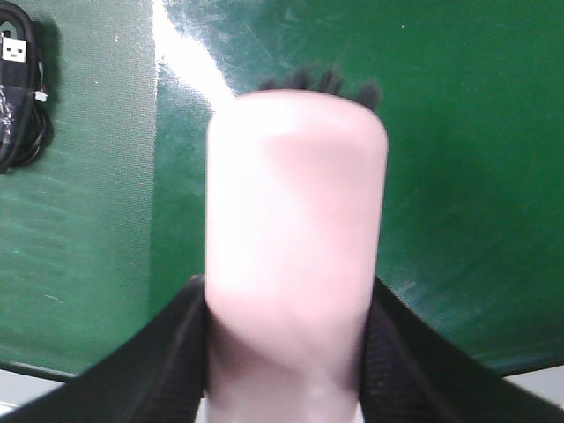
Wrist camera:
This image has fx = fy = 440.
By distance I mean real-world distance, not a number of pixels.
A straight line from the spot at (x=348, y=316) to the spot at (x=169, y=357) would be 1.7 inches long.
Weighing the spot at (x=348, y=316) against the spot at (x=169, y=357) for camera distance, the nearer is the spot at (x=169, y=357).
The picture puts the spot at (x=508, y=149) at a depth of 9.6 inches.
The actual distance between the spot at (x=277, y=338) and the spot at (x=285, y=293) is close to 0.4 inches.
